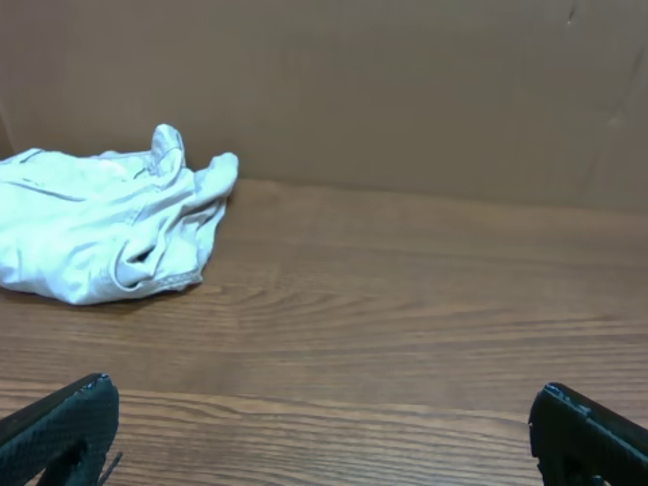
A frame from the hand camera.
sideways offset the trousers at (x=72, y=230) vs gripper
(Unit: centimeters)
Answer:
left 22.1cm
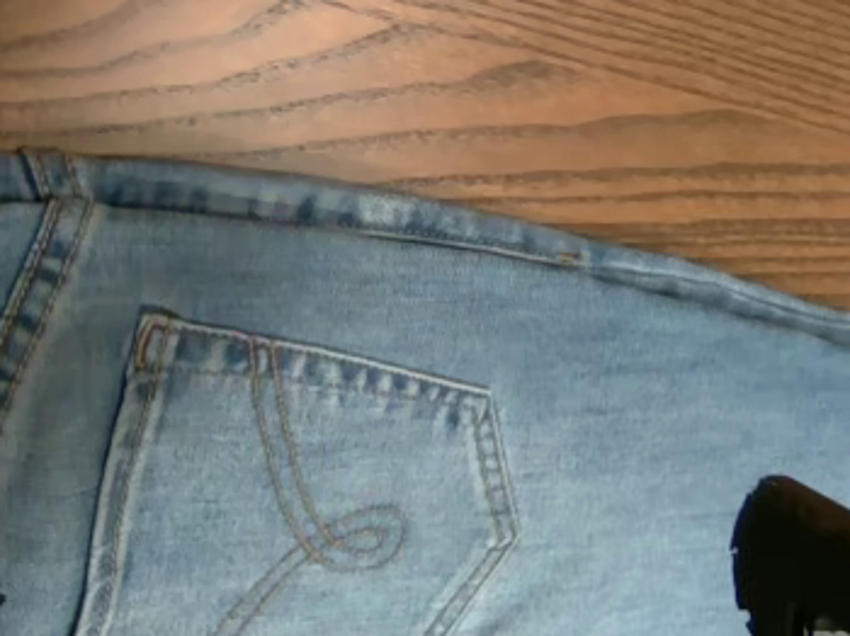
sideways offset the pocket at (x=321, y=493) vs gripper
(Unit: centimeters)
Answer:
left 1.4cm
